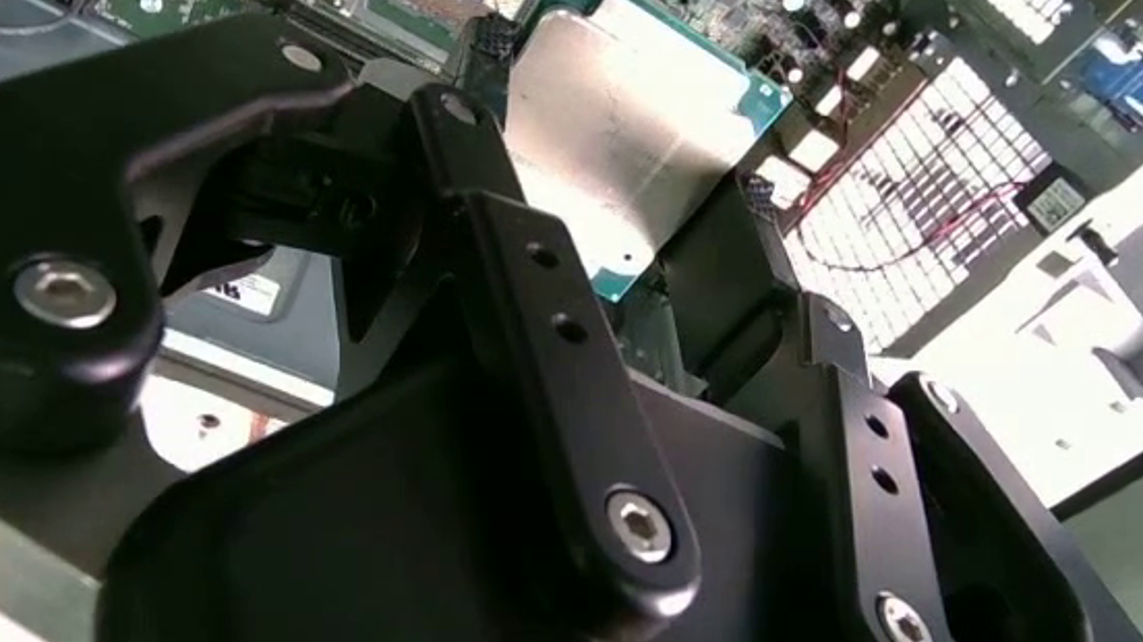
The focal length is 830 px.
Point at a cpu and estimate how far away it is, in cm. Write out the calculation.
Location: (616, 137)
Opposite edges: (526, 45), (700, 198)
Span in pixels = sqrt((700 - 526)^2 + (198 - 45)^2) = 232 px
Physical span: about 4.5 cm
Depth = focal length * physical span / span in pixels = 830 * 4.5 / 232 = 16.1 cm
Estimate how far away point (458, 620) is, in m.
0.06
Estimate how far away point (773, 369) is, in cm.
12.2
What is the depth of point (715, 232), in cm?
15.6
